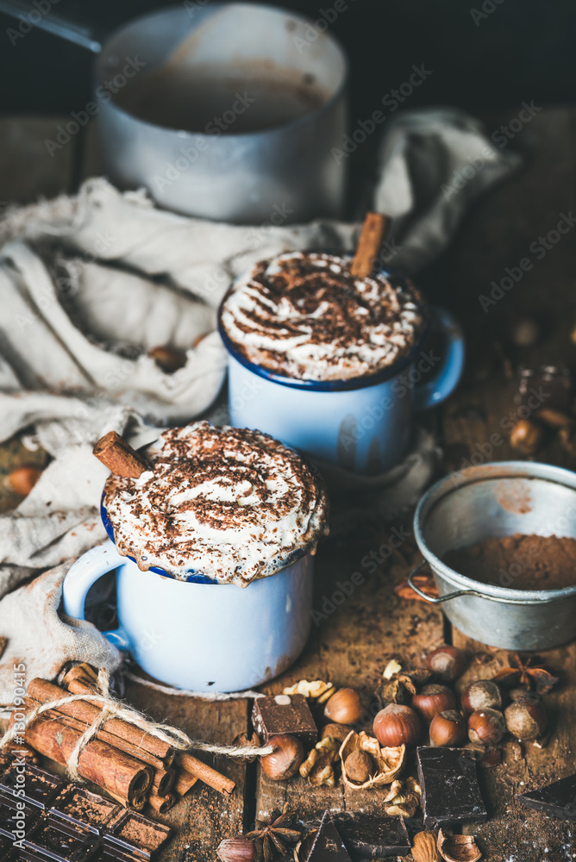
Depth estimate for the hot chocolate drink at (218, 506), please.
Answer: Roughly 51.3 cm from the viewpoint.
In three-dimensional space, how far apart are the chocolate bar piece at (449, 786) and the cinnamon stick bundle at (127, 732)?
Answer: It's about 12.4 cm.
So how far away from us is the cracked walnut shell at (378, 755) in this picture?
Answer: Maybe 51.7 cm.
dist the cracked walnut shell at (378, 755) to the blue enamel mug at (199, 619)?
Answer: About 8.7 cm.
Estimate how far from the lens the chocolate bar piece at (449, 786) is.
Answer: The chocolate bar piece at (449, 786) sits about 50.1 cm away.
